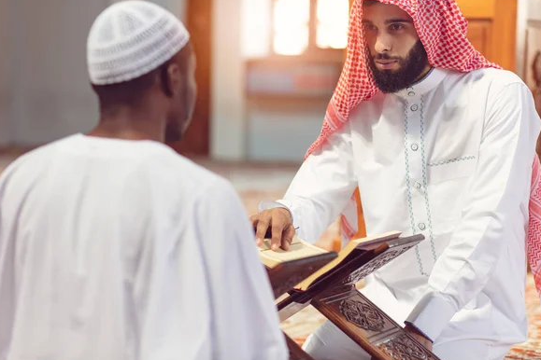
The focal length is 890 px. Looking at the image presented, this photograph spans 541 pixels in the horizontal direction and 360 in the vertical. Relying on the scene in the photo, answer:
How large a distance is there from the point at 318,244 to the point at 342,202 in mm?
3698

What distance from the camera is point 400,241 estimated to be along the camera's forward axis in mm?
2197

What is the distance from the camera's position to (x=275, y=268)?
1.92 m

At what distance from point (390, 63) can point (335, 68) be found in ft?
33.0

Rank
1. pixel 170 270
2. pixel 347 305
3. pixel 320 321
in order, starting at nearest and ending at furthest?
pixel 170 270 < pixel 347 305 < pixel 320 321

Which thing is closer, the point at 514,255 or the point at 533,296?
the point at 514,255

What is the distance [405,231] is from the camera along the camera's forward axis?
2.92 m

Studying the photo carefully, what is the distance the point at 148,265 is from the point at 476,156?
154 cm

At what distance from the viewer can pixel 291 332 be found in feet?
14.1

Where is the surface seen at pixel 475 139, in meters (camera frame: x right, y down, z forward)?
(0.64, -0.13, 2.80)

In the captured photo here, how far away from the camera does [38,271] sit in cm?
162

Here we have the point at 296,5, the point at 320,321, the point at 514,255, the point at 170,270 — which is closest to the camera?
the point at 170,270

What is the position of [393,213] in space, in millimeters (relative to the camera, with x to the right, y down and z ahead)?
(406, 109, 2937)

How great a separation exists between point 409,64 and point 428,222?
510mm

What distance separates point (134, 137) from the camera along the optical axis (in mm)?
1634

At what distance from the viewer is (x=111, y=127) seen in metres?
1.65

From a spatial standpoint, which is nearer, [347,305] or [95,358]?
[95,358]

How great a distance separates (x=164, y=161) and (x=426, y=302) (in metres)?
1.13

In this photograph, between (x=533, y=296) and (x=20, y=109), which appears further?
(x=20, y=109)

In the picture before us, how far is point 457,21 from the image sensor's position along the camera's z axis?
2.89m

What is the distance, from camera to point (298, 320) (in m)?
4.60

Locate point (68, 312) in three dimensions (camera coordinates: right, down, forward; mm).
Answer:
(-361, 238, 1595)

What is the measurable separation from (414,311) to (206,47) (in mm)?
11660
